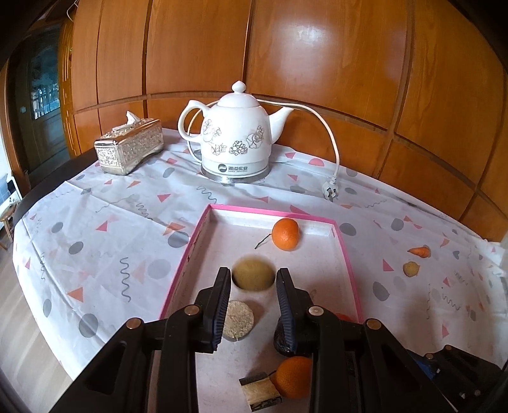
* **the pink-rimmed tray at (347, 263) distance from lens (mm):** 209
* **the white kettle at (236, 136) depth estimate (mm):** 319
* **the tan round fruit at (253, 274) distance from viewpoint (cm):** 11.1
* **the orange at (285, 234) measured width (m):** 0.036
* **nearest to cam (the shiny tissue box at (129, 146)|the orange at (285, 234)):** orange
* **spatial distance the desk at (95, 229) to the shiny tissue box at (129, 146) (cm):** 22.1
